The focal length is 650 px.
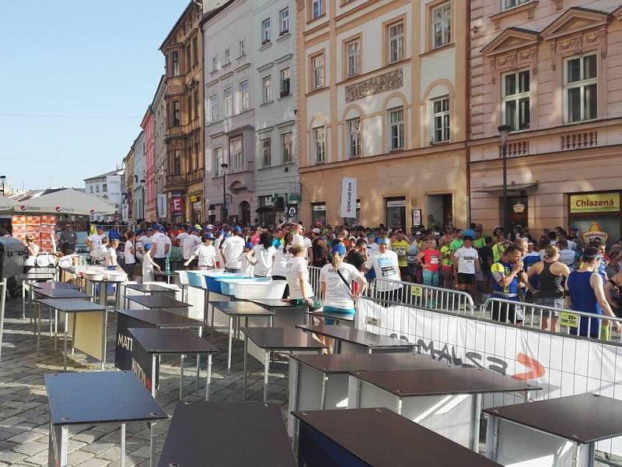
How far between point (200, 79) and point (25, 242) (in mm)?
26414

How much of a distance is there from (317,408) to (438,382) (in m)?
1.62

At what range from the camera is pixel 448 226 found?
66.1 ft

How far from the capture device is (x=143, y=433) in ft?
19.3

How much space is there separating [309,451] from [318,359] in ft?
5.15

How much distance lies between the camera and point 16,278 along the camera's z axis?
1456cm

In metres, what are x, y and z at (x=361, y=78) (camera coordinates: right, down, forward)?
(2.08, -6.33, 26.48)

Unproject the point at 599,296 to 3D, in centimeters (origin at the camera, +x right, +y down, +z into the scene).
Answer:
(344, 76, 773)

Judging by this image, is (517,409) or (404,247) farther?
(404,247)

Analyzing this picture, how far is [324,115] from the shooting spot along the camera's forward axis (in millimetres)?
28891

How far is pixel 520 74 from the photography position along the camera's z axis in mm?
19906

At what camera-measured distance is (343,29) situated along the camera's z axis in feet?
90.4

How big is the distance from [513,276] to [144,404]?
778cm

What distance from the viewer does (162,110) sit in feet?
196

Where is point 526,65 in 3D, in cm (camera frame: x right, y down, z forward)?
(651, -505, 1958)

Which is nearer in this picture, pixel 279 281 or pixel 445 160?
pixel 279 281

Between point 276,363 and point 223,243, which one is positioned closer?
point 276,363

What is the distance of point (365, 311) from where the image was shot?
27.1 feet

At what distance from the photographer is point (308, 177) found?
99.2ft

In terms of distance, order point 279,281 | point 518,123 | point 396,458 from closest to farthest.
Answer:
point 396,458, point 279,281, point 518,123

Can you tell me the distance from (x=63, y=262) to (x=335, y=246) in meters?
9.70

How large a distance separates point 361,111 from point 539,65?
8.77 m

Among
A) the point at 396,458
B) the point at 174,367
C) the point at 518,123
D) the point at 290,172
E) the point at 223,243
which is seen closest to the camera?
the point at 396,458
